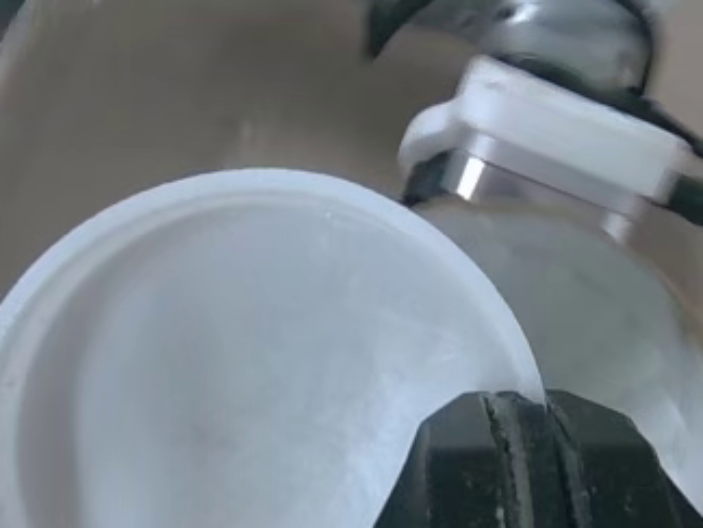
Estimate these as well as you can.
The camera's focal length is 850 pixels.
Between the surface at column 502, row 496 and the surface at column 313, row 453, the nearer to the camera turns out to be the surface at column 502, row 496.
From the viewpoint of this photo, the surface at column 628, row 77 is 9.5 inches away.
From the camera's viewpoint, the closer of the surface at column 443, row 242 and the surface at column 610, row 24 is the surface at column 443, row 242.
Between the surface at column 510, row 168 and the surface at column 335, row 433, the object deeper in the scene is the surface at column 510, row 168.
